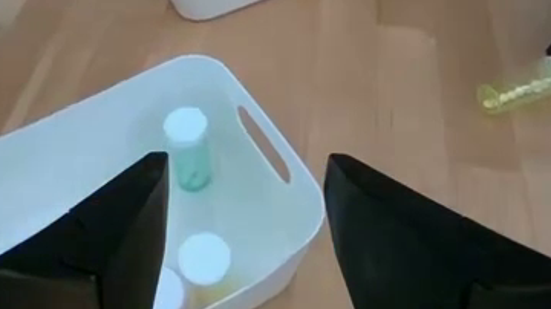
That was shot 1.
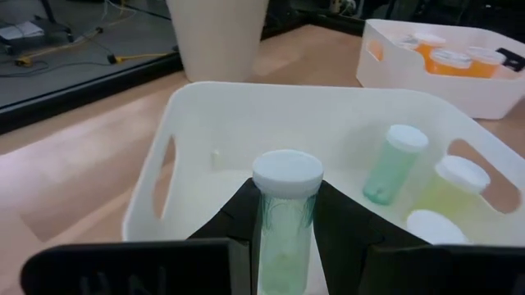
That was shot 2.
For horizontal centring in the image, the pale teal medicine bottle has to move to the left.
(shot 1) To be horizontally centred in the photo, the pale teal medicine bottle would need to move right.
